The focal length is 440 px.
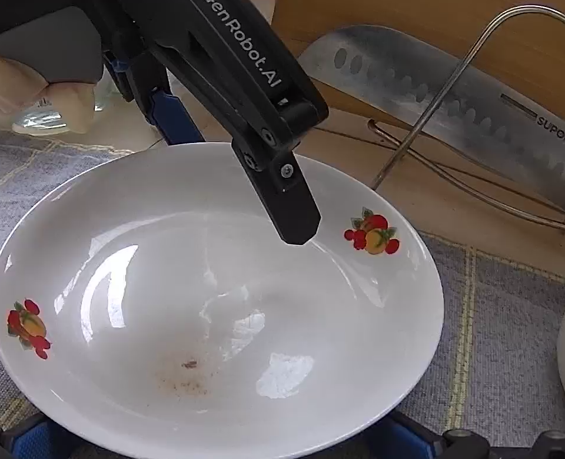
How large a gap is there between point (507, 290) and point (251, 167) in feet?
0.52

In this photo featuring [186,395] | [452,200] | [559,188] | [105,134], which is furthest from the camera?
[105,134]

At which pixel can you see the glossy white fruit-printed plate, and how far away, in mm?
[218,306], 181 mm

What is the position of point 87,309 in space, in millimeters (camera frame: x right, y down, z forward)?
(-82, 32, 170)

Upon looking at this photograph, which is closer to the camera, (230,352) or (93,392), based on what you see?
(93,392)

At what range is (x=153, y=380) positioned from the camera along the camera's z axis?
0.480 ft

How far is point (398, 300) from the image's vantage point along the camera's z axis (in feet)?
0.56

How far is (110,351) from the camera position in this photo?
0.508 ft

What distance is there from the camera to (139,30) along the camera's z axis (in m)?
0.14

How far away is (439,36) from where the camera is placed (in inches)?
8.70

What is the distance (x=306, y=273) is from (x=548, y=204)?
0.507 feet

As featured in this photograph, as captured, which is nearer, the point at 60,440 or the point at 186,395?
the point at 60,440

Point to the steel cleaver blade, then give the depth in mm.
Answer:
(494, 127), 220 mm

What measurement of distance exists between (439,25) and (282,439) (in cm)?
22.5

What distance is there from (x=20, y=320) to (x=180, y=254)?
8.5cm

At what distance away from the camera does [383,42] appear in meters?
0.23

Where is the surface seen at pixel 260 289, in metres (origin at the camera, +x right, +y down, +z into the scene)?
(-0.010, 0.026, 0.191)

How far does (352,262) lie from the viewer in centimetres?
20.4

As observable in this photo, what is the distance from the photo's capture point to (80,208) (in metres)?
0.20
